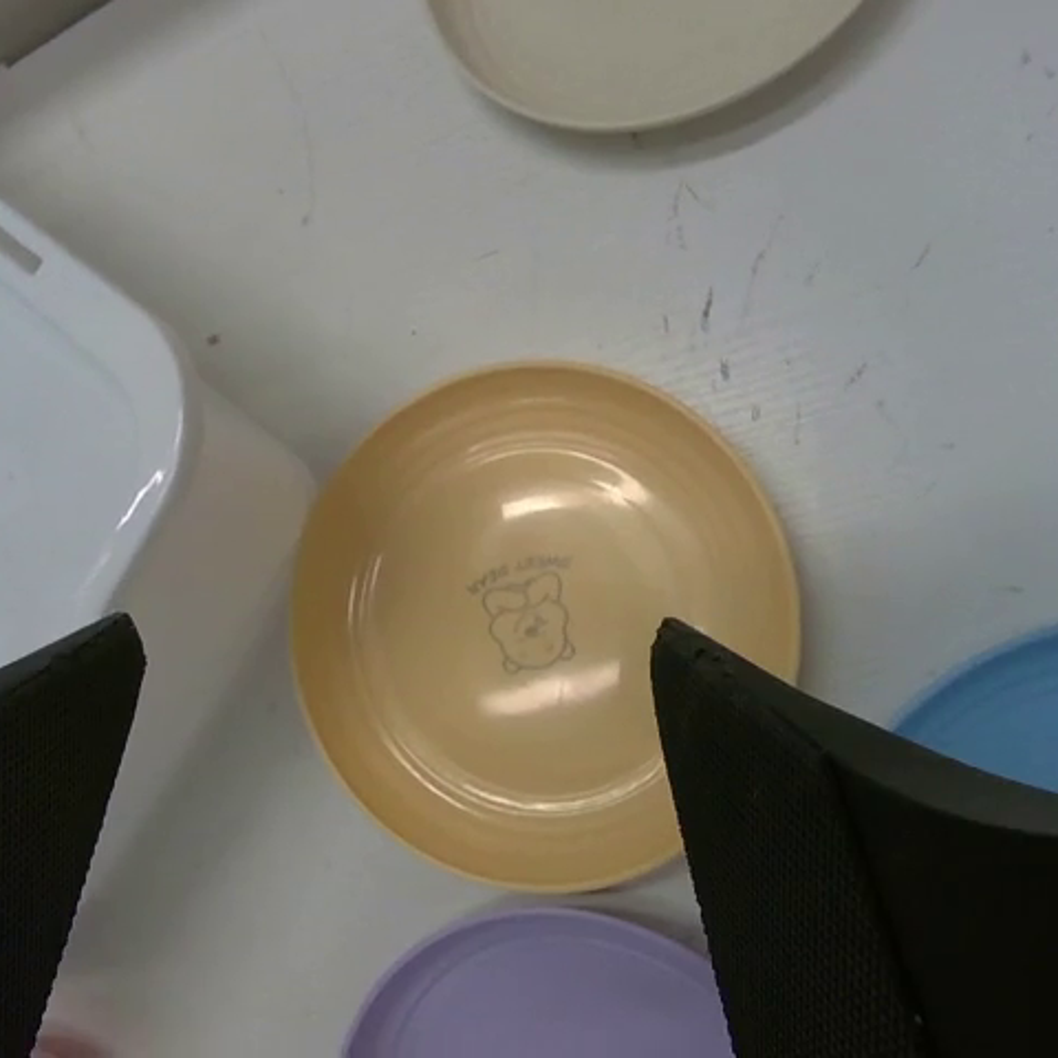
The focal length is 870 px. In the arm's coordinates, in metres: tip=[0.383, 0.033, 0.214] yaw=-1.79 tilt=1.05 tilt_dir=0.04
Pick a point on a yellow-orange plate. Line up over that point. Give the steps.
Yellow-orange plate: pixel (501, 549)
Where the gripper would land: (625, 637)
Gap right in the picture ≈ -0.049 m
Gap up in the picture ≈ 0.035 m
Picture right, in the arm's axes = (cos(yaw), sin(yaw)) = (cos(-1.79), sin(-1.79)) = (-0.217, -0.976)
Picture up, in the arm's axes = (-sin(yaw), cos(yaw)) = (0.976, -0.217)
Move = gap right × picture right + gap up × picture up = -0.049 × (-0.217, -0.976) + 0.035 × (0.976, -0.217) = (0.045, 0.040) m
New position = tip + move = (0.383, 0.033) + (0.045, 0.040) = (0.428, 0.073) m
Distance to move = √(0.045² + 0.040²) = 0.060 m
Lined up before the move (within 0.02 m)? 0.060 ≥ 0.02, so no
